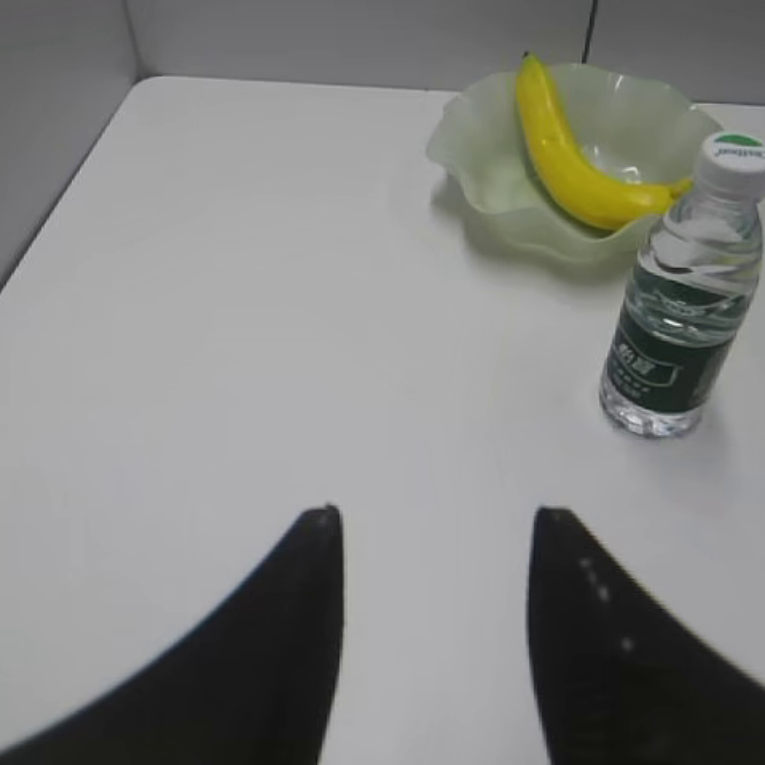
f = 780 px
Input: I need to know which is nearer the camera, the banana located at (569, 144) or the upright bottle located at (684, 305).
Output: The upright bottle
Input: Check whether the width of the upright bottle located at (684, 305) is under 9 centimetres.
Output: Yes
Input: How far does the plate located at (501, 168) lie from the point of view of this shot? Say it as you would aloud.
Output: Sixty-one centimetres
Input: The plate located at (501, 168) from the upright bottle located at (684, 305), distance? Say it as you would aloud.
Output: Twenty-seven centimetres
